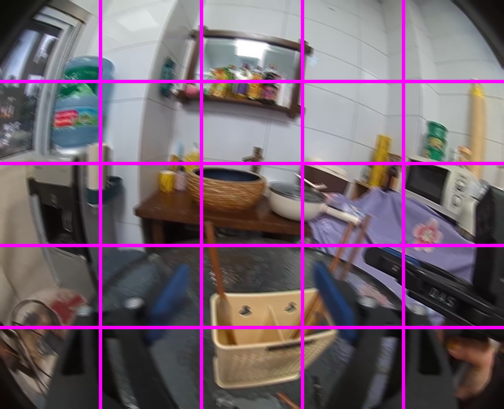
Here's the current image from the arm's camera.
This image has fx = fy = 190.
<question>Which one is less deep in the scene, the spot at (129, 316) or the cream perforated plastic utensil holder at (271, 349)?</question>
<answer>spot at (129, 316)</answer>
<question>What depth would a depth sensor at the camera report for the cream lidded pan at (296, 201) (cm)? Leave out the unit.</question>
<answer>80.0</answer>
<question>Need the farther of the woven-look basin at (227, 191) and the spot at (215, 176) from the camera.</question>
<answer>spot at (215, 176)</answer>
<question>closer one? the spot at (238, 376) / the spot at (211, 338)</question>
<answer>spot at (238, 376)</answer>
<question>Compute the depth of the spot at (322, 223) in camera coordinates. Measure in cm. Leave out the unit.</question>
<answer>85.7</answer>
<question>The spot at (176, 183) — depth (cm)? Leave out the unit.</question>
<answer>103.6</answer>
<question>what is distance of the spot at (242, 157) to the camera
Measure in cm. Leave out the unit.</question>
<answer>115.3</answer>
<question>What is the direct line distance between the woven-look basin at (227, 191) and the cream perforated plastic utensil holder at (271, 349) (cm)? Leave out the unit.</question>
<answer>67.7</answer>
